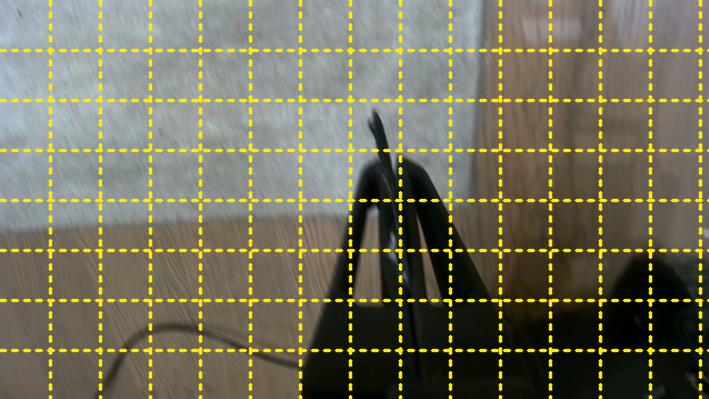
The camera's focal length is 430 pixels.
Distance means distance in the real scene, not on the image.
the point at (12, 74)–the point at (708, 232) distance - 0.80 m
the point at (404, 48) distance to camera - 0.41 m
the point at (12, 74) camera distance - 0.44 m
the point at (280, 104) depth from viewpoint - 0.44 m
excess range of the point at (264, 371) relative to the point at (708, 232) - 0.11 m
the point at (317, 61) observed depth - 0.42 m
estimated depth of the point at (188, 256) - 0.54 m
